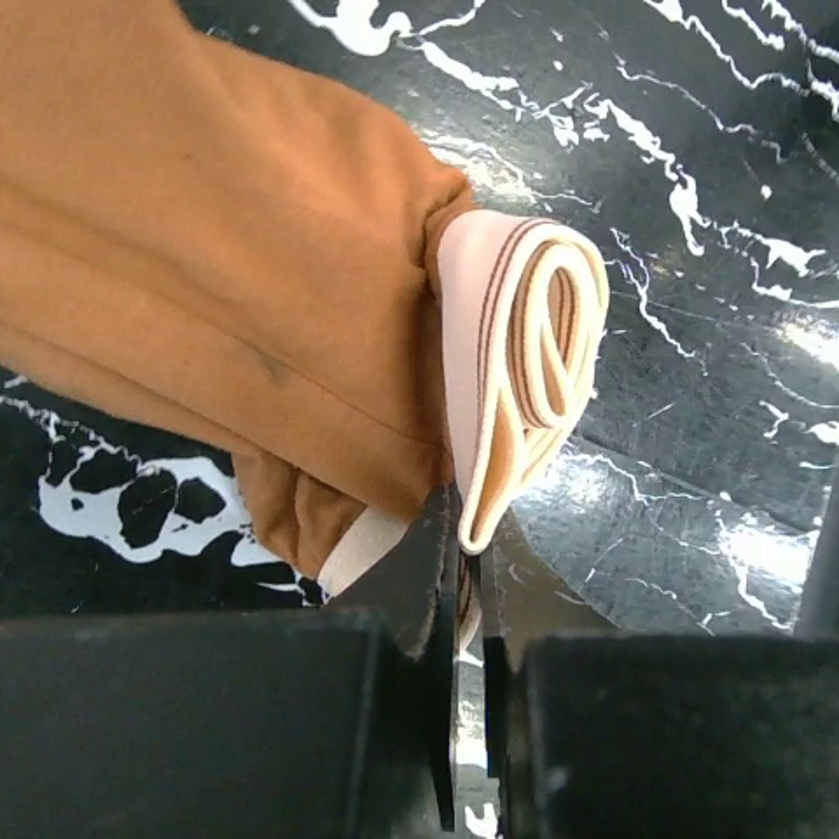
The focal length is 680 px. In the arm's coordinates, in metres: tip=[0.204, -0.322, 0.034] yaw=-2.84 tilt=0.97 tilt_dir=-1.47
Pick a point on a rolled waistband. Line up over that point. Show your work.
Rolled waistband: at (526, 366)
Spot straight below the gripper: (451, 509)
Gap right in the picture ~ -0.002 m
Gap up in the picture ~ 0.026 m
Picture right, in the arm's axes = (cos(yaw), sin(yaw)) = (cos(-2.84), sin(-2.84)) = (-0.955, -0.297)
Picture up, in the arm's axes = (-sin(yaw), cos(yaw)) = (0.297, -0.955)
Move = gap right * picture right + gap up * picture up = -0.002 * (-0.955, -0.297) + 0.026 * (0.297, -0.955) = (0.010, -0.024) m
Goal = tip + move = (0.204, -0.322) + (0.010, -0.024) = (0.214, -0.346) m
Length of the move = sqrt(0.010**2 + (-0.024)**2) = 0.026 m
Lined up already (within 0.02 m)? 0.026 >= 0.02, so no
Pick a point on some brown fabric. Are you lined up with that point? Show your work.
Brown fabric: at (186, 226)
Spot straight below the gripper: (451, 509)
Gap right in the picture ~ -0.059 m
Gap up in the picture ~ 0.052 m
Picture right, in the arm's axes = (cos(yaw), sin(yaw)) = (cos(-2.84), sin(-2.84)) = (-0.955, -0.297)
Picture up, in the arm's axes = (-sin(yaw), cos(yaw)) = (0.297, -0.955)
Move = gap right * picture right + gap up * picture up = -0.059 * (-0.955, -0.297) + 0.052 * (0.297, -0.955) = (0.072, -0.032) m
Goal = tip + move = (0.204, -0.322) + (0.072, -0.032) = (0.276, -0.354) m
Length of the move = sqrt(0.072**2 + (-0.032)**2) = 0.079 m
Lined up (within 0.02 m)? 0.079 >= 0.02, so no
